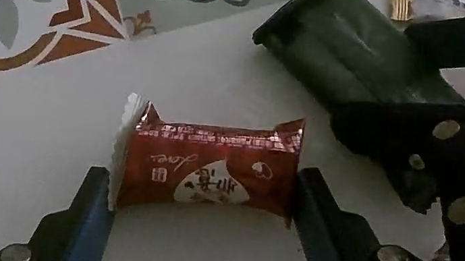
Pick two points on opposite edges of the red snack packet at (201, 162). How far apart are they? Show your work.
Actual size ≈ 5.2 cm
Opposite edges: (115, 151), (295, 176)
Apparent size = √((295 − 115)² + (176 − 151)²) = 182 px
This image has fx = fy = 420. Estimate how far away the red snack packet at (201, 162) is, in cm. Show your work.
Depth = focal length × actual size / apparent size = 420 × 5.2 / 182 = 12.0 cm
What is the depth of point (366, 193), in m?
0.128
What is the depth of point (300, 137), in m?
0.122
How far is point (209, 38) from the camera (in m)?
0.151
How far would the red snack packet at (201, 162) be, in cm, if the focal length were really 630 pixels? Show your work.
Depth = focal length × actual size / apparent size = 630 × 5.2 / 182 = 18.0 cm
